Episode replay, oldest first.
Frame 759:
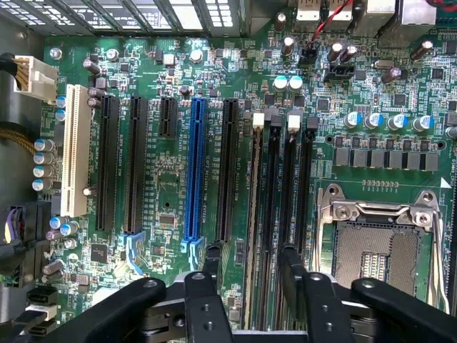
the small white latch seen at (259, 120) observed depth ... 16.4 centimetres.
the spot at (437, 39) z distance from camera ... 17.0 centimetres.
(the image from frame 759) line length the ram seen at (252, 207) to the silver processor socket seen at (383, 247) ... 8.4 centimetres.
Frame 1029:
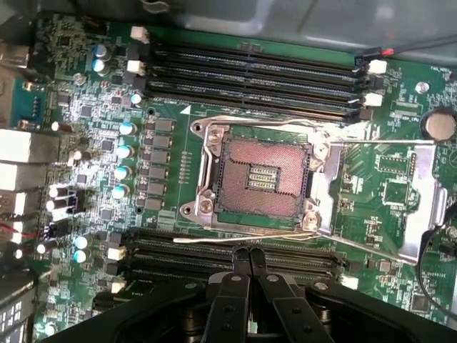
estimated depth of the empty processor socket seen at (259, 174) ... 18.9 centimetres.
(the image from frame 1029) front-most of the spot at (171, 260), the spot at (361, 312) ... The spot at (361, 312).
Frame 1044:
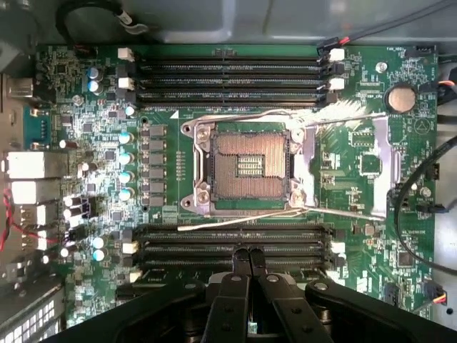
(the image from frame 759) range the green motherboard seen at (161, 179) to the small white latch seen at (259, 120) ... 7.6 centimetres.
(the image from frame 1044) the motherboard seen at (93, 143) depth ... 21.2 centimetres.
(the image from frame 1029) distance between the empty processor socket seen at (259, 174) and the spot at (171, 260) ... 8.3 centimetres.
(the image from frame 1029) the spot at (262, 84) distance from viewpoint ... 18.5 centimetres.
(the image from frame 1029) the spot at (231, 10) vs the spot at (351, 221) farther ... The spot at (351, 221).
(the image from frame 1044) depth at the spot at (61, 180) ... 21.2 centimetres.
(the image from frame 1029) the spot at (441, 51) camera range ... 17.2 centimetres.
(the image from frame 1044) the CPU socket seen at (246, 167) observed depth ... 21.1 centimetres.
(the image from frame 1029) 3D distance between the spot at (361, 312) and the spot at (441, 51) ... 17.3 centimetres.
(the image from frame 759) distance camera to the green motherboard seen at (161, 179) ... 19.0 centimetres.
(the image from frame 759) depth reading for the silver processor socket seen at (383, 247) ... 17.3 centimetres.
